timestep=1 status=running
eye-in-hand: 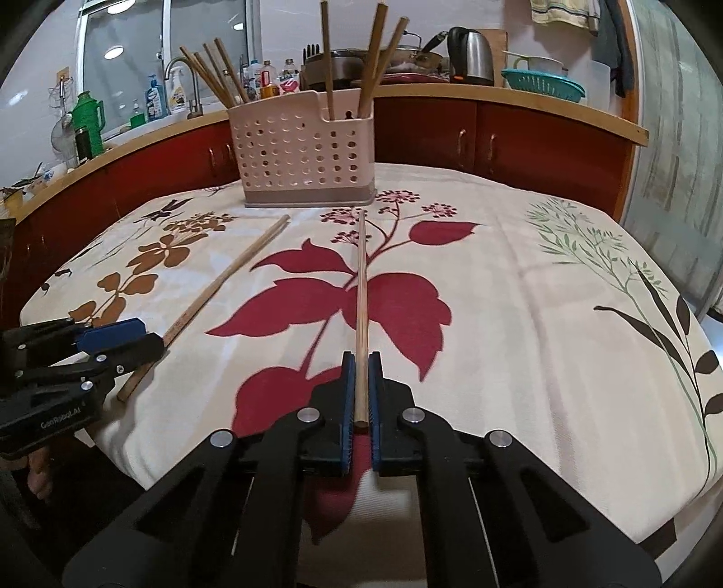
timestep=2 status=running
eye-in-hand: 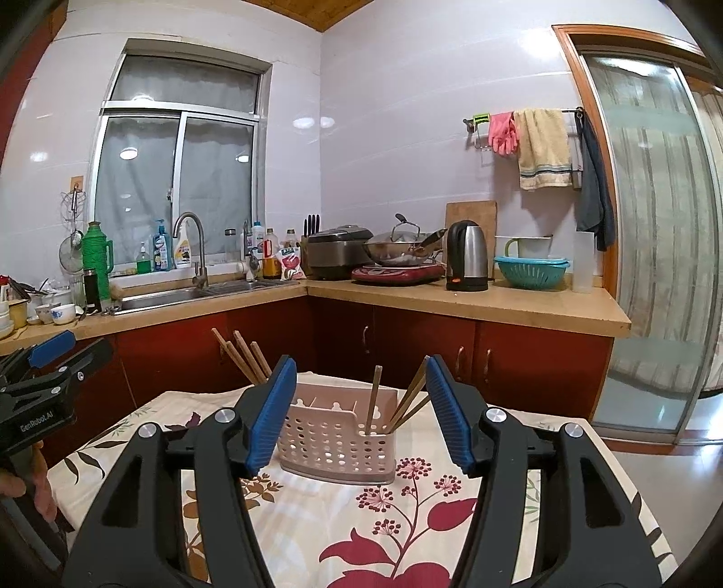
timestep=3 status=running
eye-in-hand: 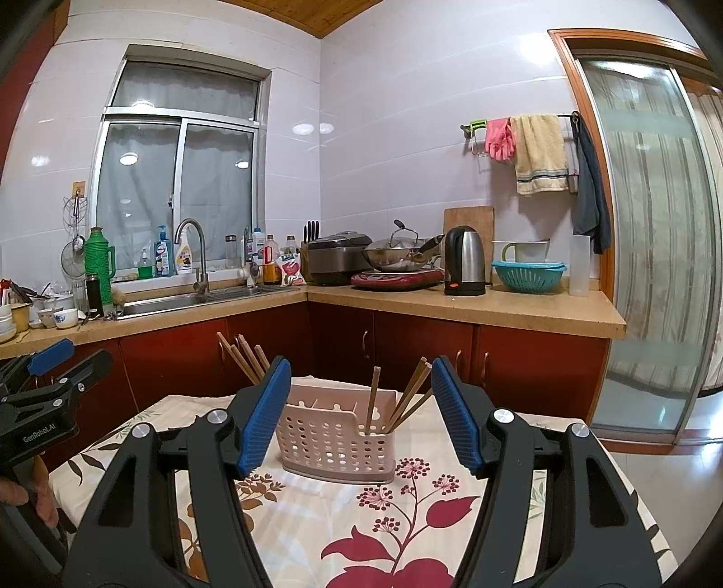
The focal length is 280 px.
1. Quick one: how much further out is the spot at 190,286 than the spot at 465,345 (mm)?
548
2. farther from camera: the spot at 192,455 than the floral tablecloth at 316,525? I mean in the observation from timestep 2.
no
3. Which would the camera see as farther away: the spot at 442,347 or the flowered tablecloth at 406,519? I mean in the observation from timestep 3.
spot at 442,347
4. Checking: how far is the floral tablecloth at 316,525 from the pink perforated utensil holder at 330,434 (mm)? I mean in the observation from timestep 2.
137
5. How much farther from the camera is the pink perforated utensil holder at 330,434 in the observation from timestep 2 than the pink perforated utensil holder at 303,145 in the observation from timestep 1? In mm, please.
48
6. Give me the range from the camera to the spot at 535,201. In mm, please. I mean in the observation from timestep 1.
342
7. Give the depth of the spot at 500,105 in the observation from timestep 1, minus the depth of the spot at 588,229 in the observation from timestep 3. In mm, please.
-290
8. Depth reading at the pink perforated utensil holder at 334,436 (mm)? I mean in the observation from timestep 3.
349
